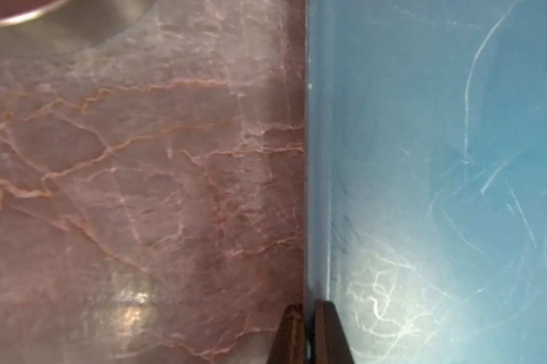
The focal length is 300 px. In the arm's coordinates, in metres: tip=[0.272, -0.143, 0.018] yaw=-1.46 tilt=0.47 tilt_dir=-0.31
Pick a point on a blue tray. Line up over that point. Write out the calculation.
Blue tray: pixel (515, 9)
Going straight down, the gripper lands at: (305, 303)
Gap right in the image ≈ 0.071 m
Gap up in the image ≈ 0.094 m
Image right, in the arm's axes = (cos(yaw), sin(yaw)) = (cos(-1.46), sin(-1.46)) = (0.111, -0.994)
Image up, in the arm's axes = (-sin(yaw), cos(yaw)) = (0.994, 0.111)
Move = gap right × image right + gap up × image up = 0.071 × (0.111, -0.994) + 0.094 × (0.994, 0.111) = (0.101, -0.060) m
Target = tip + move = (0.272, -0.143) + (0.101, -0.060) = (0.373, -0.203) m
Distance to move = √(0.101² + (-0.060)²) = 0.117 m
Lined up before the move (within 0.02 m)? 0.117 ≥ 0.02, so no
